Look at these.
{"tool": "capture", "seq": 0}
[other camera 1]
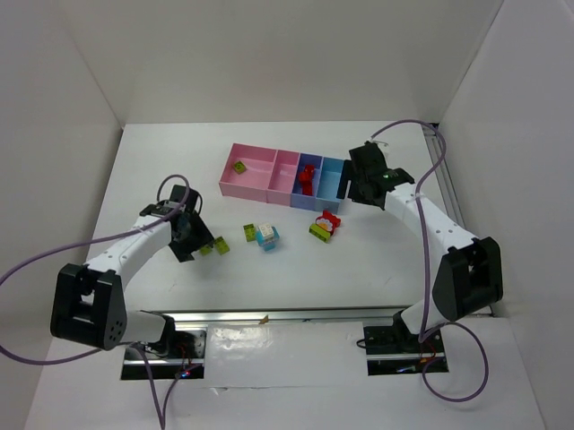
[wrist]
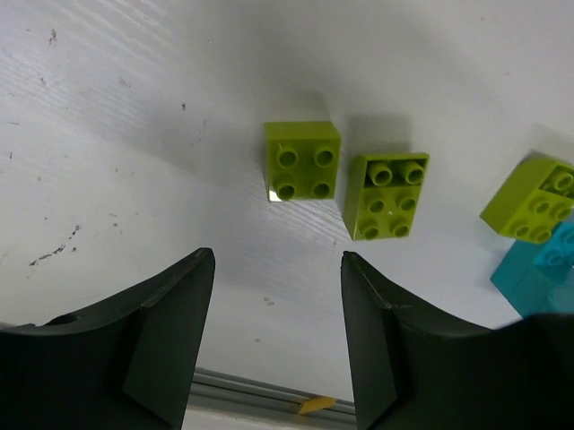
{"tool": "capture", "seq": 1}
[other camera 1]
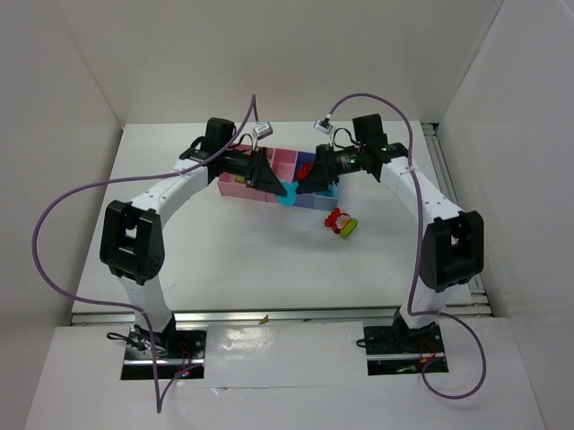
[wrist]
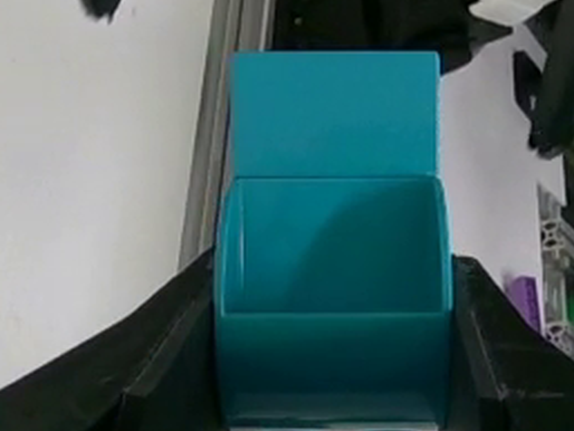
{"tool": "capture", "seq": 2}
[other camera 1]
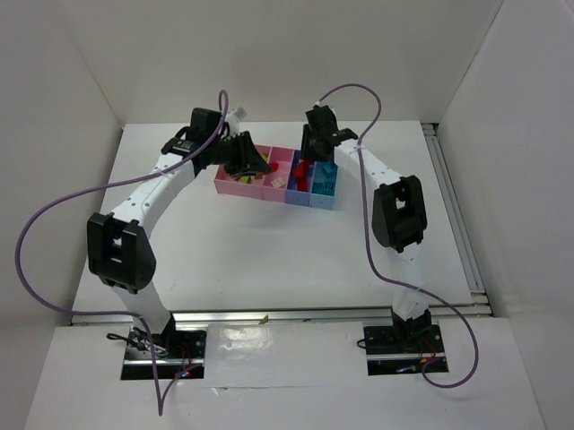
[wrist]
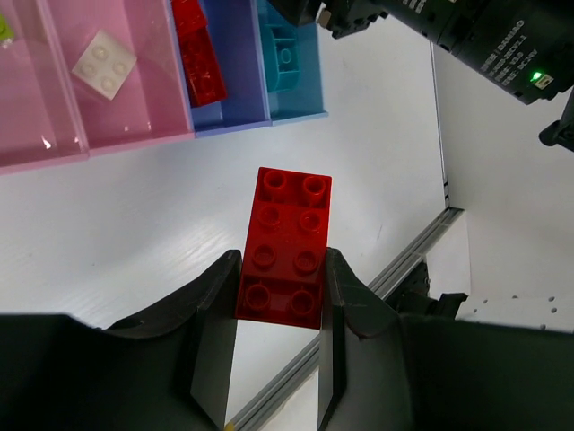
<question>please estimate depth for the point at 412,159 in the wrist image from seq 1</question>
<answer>Its depth is about 13.4 centimetres.</answer>
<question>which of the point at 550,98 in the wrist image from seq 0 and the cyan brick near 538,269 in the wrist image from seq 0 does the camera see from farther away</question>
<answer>Looks like the cyan brick near 538,269 in the wrist image from seq 0.</answer>
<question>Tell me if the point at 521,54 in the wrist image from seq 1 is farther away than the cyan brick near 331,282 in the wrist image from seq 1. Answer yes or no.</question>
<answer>Yes.</answer>
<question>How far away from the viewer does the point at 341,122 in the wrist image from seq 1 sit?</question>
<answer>13.4 centimetres.</answer>
